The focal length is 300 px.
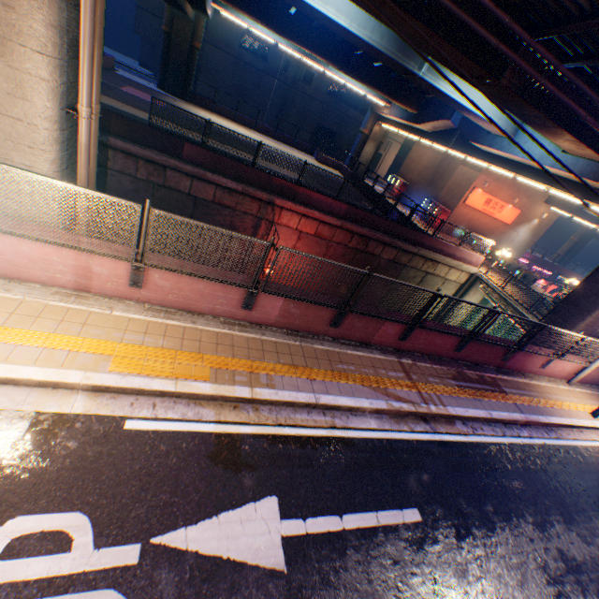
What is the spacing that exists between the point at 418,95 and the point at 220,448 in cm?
3024

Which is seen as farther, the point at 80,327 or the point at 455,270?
the point at 455,270

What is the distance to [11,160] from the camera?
5.70m

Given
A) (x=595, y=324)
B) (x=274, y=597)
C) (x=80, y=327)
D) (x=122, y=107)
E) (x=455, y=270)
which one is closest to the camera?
(x=274, y=597)

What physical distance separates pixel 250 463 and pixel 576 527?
7.53 metres

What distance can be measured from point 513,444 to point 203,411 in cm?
822

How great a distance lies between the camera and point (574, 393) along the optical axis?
39.0 feet

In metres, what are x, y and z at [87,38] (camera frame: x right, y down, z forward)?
(-3.69, -4.54, 5.21)

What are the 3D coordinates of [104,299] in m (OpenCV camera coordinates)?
(-3.92, 0.01, 6.02)

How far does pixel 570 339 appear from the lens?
10.3 meters

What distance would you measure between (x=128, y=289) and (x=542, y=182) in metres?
20.9

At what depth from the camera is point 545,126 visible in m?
12.4

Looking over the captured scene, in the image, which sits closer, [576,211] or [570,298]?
[570,298]

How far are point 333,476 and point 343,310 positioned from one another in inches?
141

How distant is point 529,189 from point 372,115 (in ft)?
60.1

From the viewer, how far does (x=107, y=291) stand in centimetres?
608

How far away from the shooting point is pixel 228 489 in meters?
4.46

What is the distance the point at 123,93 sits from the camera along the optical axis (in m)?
21.5

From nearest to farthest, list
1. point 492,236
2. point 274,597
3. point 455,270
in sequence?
point 274,597
point 455,270
point 492,236

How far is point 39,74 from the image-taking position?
16.6 feet

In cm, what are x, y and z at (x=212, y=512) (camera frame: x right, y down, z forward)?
(-120, 295, 416)

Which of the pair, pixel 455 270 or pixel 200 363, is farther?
pixel 455 270

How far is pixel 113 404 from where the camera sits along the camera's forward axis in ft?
15.6
